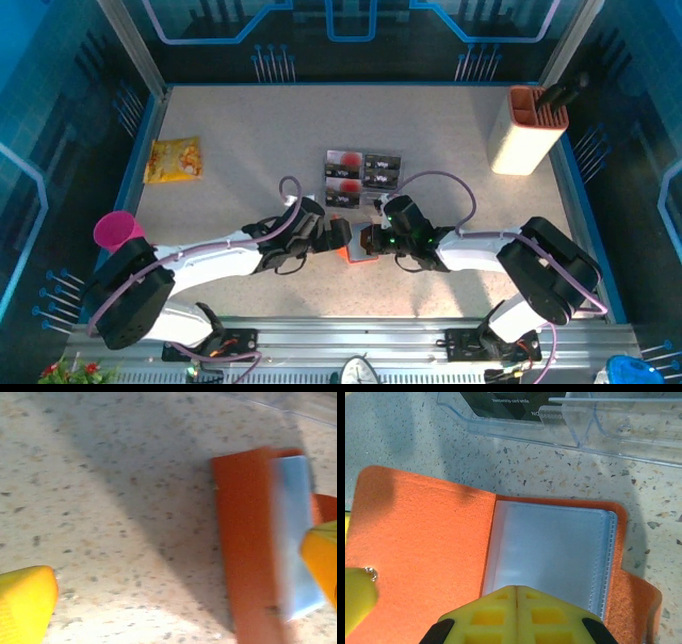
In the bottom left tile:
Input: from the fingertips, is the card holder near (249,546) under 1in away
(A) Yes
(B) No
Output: B
